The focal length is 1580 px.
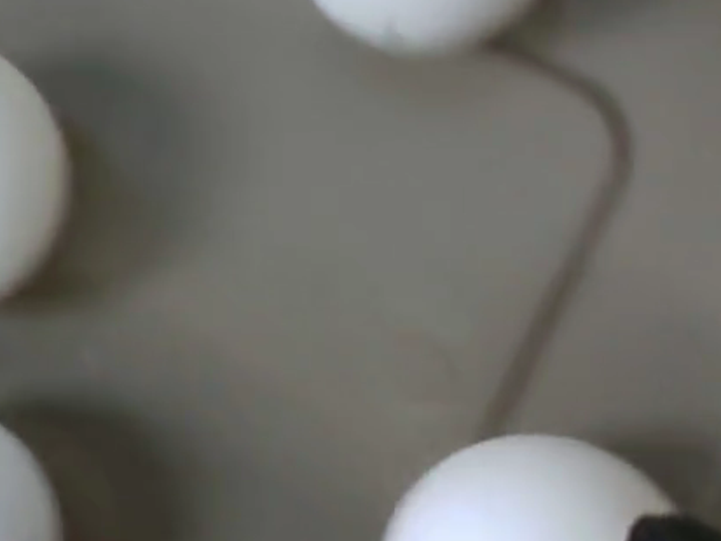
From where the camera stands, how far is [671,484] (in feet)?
0.74

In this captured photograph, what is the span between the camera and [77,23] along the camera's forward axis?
0.795 feet

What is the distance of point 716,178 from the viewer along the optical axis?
232 millimetres

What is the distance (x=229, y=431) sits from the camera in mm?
233

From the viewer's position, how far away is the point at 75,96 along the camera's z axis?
9.47 inches

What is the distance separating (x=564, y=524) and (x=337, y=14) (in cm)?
7.8

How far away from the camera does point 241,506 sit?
23.1 cm

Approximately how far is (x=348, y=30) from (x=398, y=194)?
0.03 meters

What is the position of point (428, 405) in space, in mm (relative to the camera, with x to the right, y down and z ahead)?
(10, 19, 231)

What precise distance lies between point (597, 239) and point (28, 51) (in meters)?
0.09

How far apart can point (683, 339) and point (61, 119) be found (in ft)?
0.32

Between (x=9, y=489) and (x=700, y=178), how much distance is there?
0.350 feet

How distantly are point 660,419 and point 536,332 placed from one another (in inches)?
0.81

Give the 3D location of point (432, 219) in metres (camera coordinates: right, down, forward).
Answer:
(0.010, -0.008, 0.234)

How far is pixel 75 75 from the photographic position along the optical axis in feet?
0.79

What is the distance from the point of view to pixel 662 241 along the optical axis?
23.1 cm

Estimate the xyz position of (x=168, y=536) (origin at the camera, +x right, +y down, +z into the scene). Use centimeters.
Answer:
(-2.8, 3.9, 23.1)

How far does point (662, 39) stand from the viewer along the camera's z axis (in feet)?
0.78
